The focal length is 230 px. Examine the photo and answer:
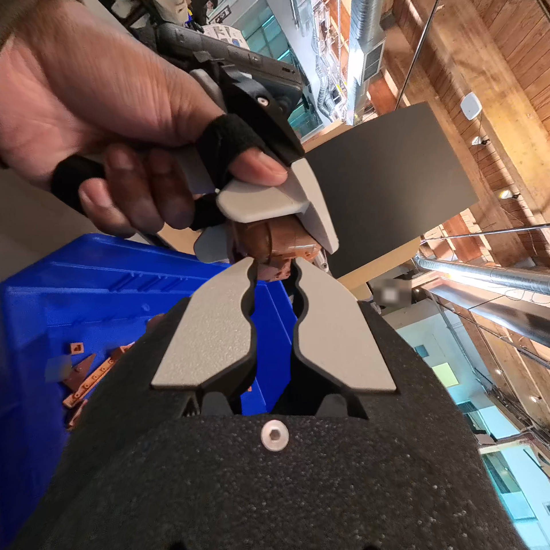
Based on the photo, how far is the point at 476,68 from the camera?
2553 mm

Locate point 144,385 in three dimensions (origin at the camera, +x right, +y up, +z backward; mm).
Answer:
(-35, -30, -62)

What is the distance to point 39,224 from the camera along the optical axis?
0.20 m

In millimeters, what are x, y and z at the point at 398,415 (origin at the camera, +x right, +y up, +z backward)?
(31, -35, -58)

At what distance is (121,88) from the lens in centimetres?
10.2

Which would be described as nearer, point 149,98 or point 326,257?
point 149,98

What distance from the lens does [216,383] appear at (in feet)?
0.21

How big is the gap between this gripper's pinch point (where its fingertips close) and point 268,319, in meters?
0.24

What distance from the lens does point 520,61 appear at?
7.748 ft

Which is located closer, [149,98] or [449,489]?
[449,489]

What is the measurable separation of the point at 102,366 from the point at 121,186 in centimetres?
14.3

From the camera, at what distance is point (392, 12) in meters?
3.72

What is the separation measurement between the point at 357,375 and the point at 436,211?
2.010 feet

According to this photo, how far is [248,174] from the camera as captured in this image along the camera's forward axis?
119 millimetres

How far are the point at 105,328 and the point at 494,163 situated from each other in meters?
4.83

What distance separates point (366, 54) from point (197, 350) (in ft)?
15.66

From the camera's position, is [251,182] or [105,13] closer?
[251,182]

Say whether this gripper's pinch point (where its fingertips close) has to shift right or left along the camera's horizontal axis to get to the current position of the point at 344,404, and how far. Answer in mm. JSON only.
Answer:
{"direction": "right", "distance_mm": 18}

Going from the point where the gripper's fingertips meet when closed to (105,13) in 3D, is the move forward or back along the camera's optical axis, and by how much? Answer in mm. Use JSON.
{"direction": "forward", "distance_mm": 381}

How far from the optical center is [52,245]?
20.0cm

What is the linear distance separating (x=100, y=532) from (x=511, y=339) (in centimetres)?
669.7

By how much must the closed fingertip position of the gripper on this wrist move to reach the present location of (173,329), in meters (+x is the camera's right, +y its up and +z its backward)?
(-0.034, -0.027, 0.065)

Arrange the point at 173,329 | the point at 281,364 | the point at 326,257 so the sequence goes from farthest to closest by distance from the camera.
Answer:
the point at 326,257 > the point at 281,364 > the point at 173,329

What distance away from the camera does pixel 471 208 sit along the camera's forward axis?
3820 millimetres

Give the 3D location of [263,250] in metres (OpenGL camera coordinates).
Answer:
(-0.007, 0.015, -0.140)

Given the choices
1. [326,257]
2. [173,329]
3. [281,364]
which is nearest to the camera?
[173,329]

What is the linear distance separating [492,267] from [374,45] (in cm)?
359.3
